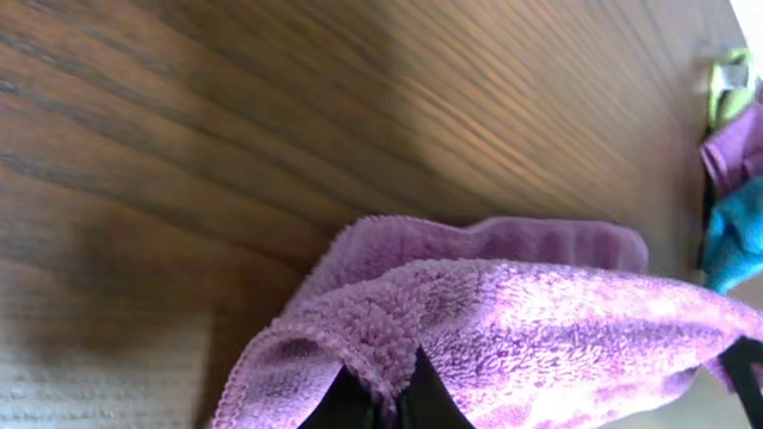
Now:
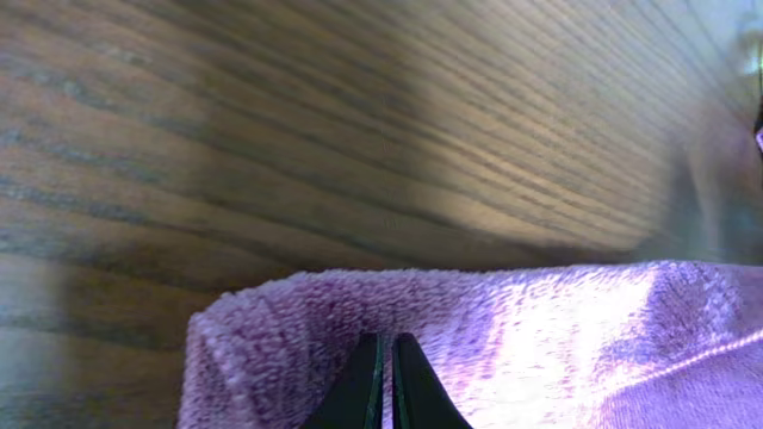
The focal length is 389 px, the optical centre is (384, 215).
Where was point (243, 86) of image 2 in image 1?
[288, 33]
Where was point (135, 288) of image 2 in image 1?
[192, 183]
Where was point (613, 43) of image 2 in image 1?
[586, 46]
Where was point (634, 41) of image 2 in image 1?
[604, 47]
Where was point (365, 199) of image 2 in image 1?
[374, 143]
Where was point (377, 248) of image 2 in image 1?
[379, 185]
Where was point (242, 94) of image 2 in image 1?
[287, 40]
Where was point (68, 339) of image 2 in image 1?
[140, 214]
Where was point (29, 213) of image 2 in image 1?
[121, 108]
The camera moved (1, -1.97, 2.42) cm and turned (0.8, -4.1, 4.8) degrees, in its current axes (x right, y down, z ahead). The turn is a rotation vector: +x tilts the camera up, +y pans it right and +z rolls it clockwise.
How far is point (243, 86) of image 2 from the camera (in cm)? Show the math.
Match in image 1: (288, 33)
Lens distortion: small
Corrected for the turn = (288, 33) rotated by (-0.8, 4.1, -4.8) degrees = (303, 50)
Shift in x = 303 - 243 = 60 px
Pixels from centre = 303 - 384 = -81 px
Depth = (focal length · move right - pixels from centre · move ahead) / shift = (389 · 1 - (-81) · 2.42) / 60 = (389 - (-196.02)) / 60 = 585.02 / 60 = 9.8 cm
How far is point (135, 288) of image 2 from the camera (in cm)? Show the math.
Match in image 1: (192, 183)
Lens distortion: small
Corrected for the turn = (192, 183) rotated by (-0.8, 4.1, -4.8) degrees = (224, 204)
Shift in x = 224 - 135 = 89 px
Pixels from centre = 224 - 384 = -160 px
Depth = (focal length · move right - pixels from centre · move ahead) / shift = (389 · 1 - (-160) · 2.42) / 89 = (389 - (-387.2)) / 89 = 776.2 / 89 = 8.7 cm
